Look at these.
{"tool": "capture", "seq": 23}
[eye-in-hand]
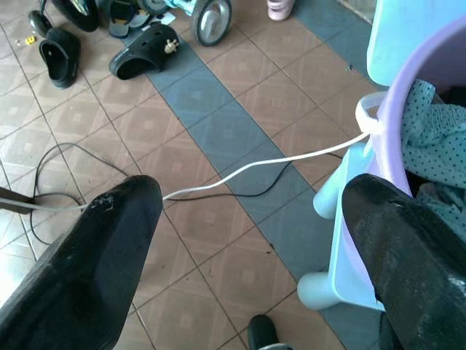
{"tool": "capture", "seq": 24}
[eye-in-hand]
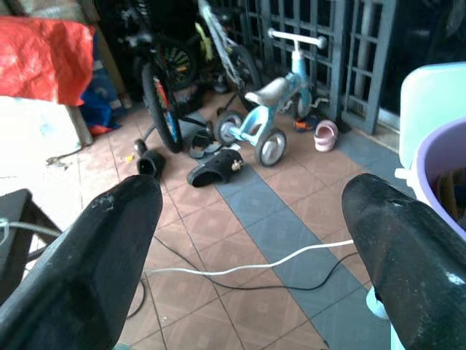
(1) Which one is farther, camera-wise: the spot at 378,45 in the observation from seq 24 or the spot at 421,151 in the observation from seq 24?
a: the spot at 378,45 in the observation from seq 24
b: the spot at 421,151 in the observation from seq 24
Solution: a
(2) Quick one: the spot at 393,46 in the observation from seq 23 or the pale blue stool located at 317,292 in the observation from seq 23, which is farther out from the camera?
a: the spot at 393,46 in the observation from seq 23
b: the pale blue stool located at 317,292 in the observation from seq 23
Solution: b
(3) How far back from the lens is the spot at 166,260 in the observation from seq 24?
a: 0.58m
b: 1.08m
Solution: b
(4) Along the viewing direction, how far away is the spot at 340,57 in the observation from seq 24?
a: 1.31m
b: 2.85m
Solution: a
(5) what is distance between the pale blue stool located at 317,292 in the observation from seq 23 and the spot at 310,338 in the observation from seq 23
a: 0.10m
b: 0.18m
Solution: b
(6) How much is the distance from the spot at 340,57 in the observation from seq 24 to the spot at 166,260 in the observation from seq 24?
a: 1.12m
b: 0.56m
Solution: a
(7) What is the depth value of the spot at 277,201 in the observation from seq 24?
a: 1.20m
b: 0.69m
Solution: a
